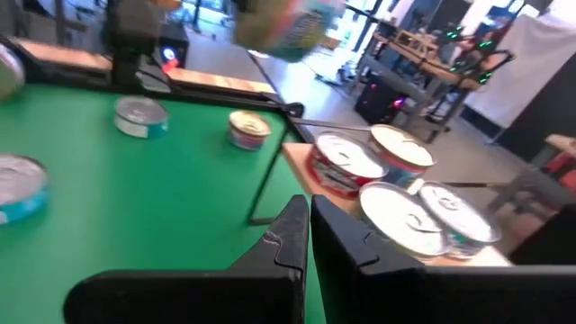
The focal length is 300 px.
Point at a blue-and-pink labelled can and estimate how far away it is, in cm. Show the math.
Location: (400, 149)
Edge pixels: (375, 125), (416, 178)
Apparent size = √((416 - 375)² + (178 - 125)²) = 67 px
Physical size ≈ 8.6 cm
Distance = focal length · physical size / apparent size = 300 · 8.6 / 67 = 38.5 cm
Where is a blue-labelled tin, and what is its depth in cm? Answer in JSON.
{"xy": [22, 171], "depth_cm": 32.8}
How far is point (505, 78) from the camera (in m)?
4.02
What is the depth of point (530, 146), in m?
3.85
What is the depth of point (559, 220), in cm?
192.4
